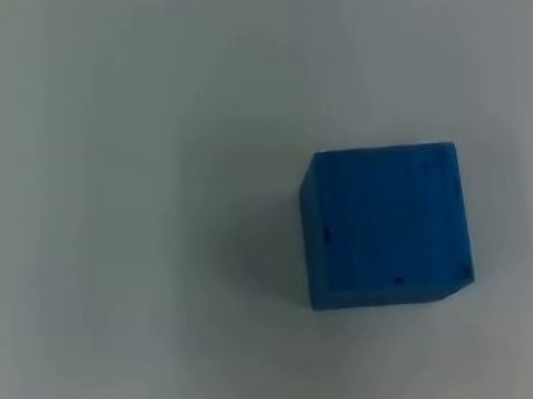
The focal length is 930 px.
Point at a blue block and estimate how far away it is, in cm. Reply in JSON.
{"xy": [384, 227], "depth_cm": 31.7}
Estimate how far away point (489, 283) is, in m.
0.36
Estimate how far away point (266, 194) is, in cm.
37.3
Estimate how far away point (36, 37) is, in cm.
39.2
